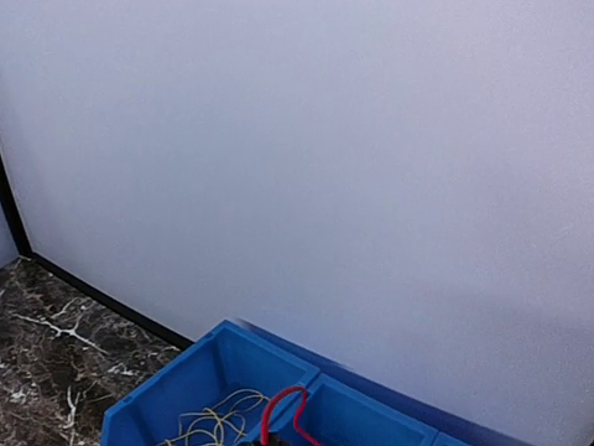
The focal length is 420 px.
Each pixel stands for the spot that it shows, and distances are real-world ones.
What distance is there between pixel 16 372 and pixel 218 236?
0.44 metres

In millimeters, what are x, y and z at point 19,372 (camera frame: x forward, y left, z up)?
(571, 461, -247)

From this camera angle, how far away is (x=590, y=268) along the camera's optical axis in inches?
12.19

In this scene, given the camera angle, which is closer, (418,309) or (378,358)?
(418,309)

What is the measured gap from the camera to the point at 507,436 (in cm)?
42.9

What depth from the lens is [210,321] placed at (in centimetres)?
62.1

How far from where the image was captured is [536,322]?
35.8 cm

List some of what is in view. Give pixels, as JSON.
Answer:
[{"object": "red cable", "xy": [298, 409]}]

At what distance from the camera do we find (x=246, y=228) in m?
0.49

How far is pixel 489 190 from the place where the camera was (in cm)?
33.4

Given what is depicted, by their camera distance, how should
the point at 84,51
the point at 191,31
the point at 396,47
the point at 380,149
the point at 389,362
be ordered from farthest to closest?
the point at 84,51 > the point at 389,362 > the point at 191,31 > the point at 380,149 > the point at 396,47

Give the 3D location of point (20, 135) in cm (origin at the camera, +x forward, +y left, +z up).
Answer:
(70.1, 54.0, 17.9)

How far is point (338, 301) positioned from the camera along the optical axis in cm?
47.1

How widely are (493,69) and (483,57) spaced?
0.039 ft

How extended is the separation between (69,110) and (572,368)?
2.442ft

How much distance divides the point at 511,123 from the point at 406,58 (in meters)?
0.10

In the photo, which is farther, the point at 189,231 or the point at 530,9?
the point at 189,231

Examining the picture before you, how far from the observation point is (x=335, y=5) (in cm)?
32.8
